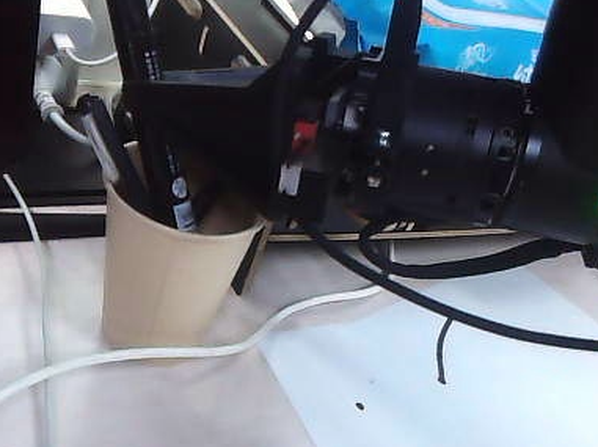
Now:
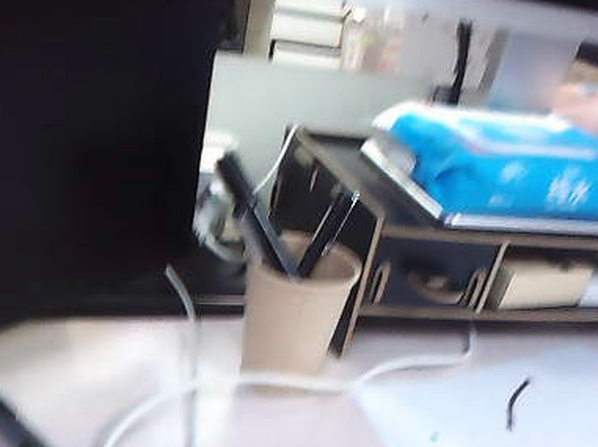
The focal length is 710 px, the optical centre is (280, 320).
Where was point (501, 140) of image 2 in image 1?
[457, 2]
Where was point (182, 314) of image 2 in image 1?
[23, 233]
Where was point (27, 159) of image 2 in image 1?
out of view
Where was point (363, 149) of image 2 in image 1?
out of view
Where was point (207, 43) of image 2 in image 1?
out of view
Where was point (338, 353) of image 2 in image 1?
[238, 290]
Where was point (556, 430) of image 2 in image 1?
[490, 380]
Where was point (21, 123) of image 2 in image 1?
out of view
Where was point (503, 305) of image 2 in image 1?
hidden
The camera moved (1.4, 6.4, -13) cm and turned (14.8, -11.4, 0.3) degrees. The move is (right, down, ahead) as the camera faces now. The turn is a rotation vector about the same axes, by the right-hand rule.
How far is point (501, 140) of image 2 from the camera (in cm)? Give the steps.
Same point in image 1: (457, 2)
Lens distortion: small
With the camera's turn undone = (457, 2) rotated by (-14.8, 11.4, -0.3) degrees = (595, 189)
Shift in x = 595 - 501 = 94 px
Pixels from centre = 595 - 280 = 315 px
Depth = (focal length * move right - pixels from centre * move ahead) / shift = (710 * 1.4 - 315 * (-13)) / 94 = (994 - (-4095)) / 94 = 5089 / 94 = 54.1 cm
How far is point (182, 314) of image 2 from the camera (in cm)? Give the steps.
Same point in image 1: (23, 233)
Lens distortion: small
With the camera's turn undone = (23, 233) rotated by (-14.8, 11.4, -0.3) degrees = (174, 419)
Shift in y = 419 - 314 = 105 px
Pixels from centre = 419 - 320 = 99 px
Depth = (focal length * move down - pixels from centre * move ahead) / shift = (710 * 6.4 - 99 * (-13)) / 105 = (4544 - (-1287)) / 105 = 5831 / 105 = 55.5 cm
